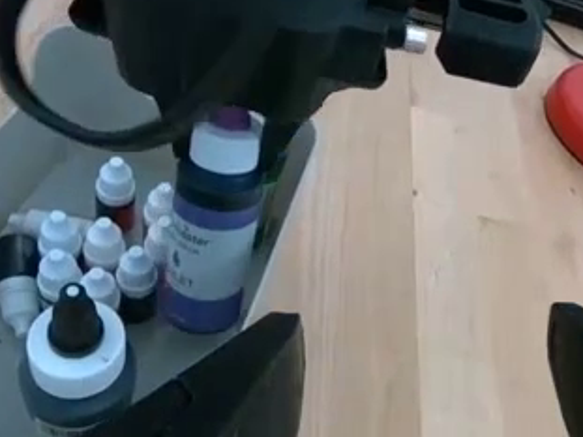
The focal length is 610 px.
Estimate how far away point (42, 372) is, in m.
0.169
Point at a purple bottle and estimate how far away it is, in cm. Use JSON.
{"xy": [220, 190], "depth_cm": 22.3}
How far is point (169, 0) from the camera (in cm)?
11.7
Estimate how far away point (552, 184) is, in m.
0.455
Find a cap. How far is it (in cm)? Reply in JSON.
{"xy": [102, 239], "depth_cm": 26.2}
